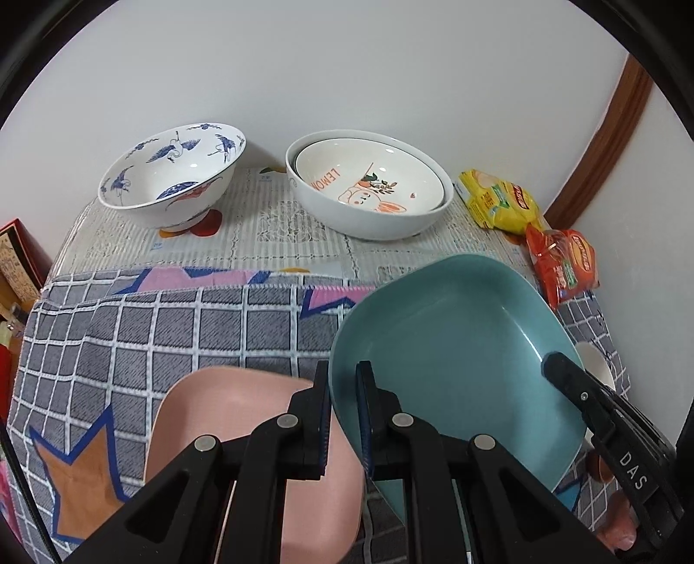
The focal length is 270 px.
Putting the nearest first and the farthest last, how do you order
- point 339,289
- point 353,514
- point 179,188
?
point 353,514 < point 339,289 < point 179,188

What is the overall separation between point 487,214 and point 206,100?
42.2 cm

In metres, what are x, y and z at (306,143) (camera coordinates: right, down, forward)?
(-0.046, -0.199, 0.290)

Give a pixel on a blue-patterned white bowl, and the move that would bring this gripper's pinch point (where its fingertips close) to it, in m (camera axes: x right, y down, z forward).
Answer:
(174, 174), offset (-0.228, -0.207, 0.147)

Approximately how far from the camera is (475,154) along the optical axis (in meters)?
0.375

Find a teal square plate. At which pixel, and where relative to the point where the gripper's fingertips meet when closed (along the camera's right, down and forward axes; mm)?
(456, 347), offset (68, -8, 17)

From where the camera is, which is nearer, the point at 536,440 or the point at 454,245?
the point at 536,440

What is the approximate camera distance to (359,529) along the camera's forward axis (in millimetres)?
135

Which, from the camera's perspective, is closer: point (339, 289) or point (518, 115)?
point (339, 289)

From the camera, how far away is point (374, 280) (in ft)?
0.842

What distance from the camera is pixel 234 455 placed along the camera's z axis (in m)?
0.066

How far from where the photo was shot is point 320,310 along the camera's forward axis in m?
0.233

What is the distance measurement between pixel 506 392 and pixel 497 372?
0.048 ft

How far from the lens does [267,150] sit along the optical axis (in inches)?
12.97

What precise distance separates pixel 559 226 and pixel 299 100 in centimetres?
64.6

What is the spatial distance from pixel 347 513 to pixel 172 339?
19.1cm

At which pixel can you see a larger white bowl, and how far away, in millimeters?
[361,223], 239 millimeters

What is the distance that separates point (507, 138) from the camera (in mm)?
344

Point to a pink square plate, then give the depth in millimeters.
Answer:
[226,417], 169 millimeters

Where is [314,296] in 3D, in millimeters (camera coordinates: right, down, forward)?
(-25, -5, 235)

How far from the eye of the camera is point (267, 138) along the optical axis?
0.315 meters
